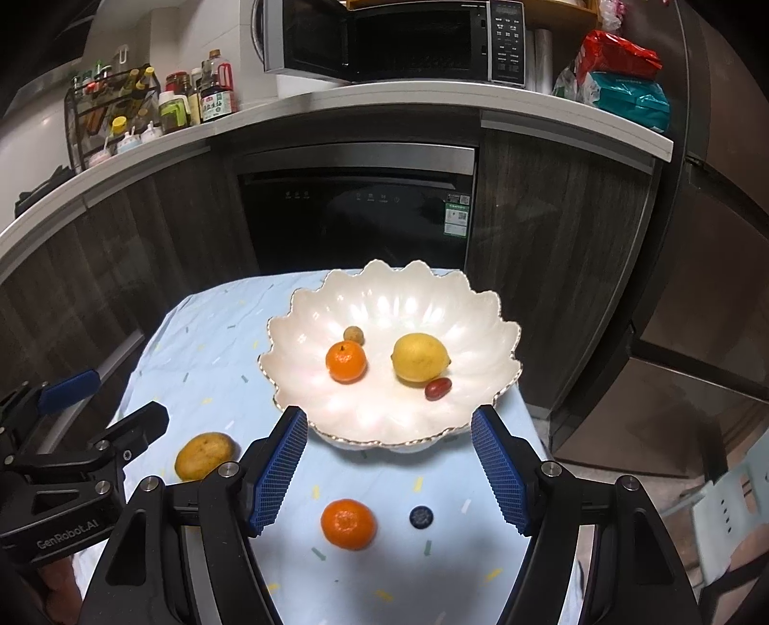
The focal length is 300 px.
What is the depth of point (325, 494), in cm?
24.4
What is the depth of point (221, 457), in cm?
24.6
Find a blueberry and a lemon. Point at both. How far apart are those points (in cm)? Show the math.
Blueberry: at (420, 517), depth ≈ 21.6 cm
Lemon: at (420, 356), depth ≈ 30.2 cm
Offset across the image ≈ 13.2 cm
Depth offset = 30.2 − 21.6 = 8.6 cm
Distance = √(offset across the image² + depth offset²) = √(13.2² + 8.6²) = 15.8 cm
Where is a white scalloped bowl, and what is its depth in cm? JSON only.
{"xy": [375, 411], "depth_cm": 30.8}
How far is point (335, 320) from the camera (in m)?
0.40
